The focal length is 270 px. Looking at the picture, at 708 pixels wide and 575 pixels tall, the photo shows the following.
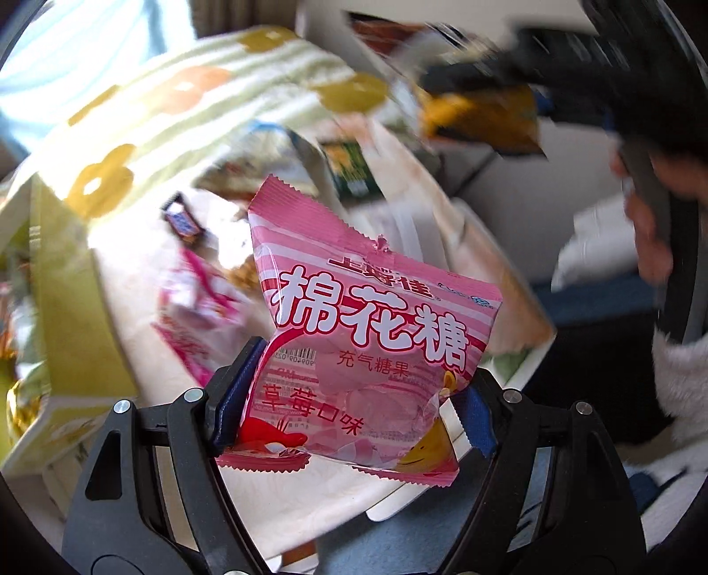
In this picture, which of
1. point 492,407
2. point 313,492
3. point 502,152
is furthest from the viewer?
point 313,492

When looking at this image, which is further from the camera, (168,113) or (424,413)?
(168,113)

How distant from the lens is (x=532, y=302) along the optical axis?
289 mm

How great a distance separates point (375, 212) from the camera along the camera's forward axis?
0.33 m

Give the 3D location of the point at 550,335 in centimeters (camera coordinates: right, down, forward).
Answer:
(25.6, 8.2, 27.8)

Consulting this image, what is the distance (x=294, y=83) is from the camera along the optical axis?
0.64 m

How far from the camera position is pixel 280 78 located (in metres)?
0.65

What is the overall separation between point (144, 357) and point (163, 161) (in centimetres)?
49.1

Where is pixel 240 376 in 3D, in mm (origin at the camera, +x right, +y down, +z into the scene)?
(-37, 35, 81)

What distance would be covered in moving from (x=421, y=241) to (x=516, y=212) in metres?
0.58

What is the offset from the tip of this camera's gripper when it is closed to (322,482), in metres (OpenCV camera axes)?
(-0.030, 0.175, 0.079)

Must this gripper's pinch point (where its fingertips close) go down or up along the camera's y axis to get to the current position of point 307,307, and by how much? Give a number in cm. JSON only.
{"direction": "up", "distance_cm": 2.5}

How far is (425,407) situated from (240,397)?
0.190ft

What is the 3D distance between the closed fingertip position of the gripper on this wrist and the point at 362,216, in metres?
0.22

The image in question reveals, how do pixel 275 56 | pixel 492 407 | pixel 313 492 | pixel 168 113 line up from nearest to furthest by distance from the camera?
pixel 492 407
pixel 313 492
pixel 168 113
pixel 275 56

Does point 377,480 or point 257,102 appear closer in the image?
point 377,480

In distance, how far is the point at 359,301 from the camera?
3.10 inches

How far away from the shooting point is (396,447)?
0.07 meters

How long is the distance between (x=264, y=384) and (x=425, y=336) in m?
0.05

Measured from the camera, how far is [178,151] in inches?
20.10

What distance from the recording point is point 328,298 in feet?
0.26

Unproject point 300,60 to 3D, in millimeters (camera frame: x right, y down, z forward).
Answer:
(-175, -707, 701)

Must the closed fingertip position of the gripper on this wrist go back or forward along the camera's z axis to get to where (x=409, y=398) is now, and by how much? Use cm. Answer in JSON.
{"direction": "back", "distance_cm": 5.7}

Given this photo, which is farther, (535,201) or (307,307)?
(535,201)

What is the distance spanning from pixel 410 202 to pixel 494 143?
0.669 feet

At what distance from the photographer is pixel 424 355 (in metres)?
0.07

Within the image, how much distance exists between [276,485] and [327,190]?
13.66 inches
